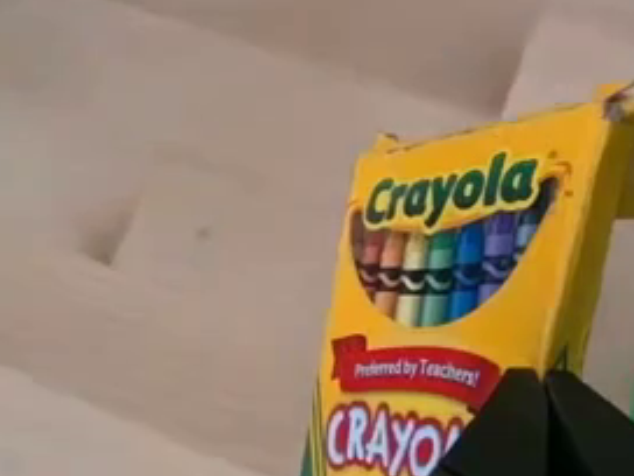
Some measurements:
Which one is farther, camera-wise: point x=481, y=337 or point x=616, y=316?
Point x=616, y=316
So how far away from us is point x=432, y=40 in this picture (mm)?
278 mm
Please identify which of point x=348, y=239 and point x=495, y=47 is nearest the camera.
Point x=348, y=239
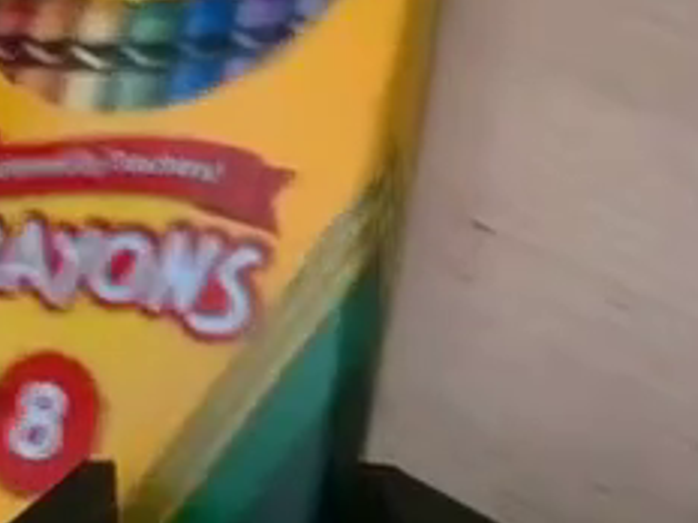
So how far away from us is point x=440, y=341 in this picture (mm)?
121 mm
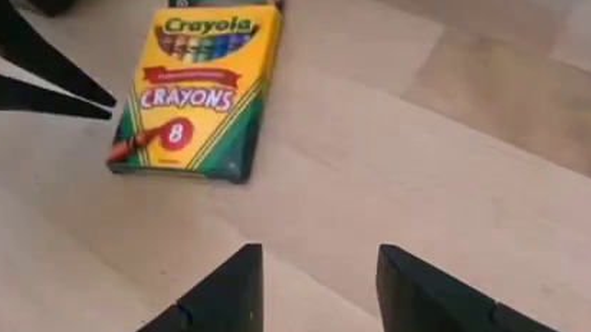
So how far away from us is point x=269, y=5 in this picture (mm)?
251 mm
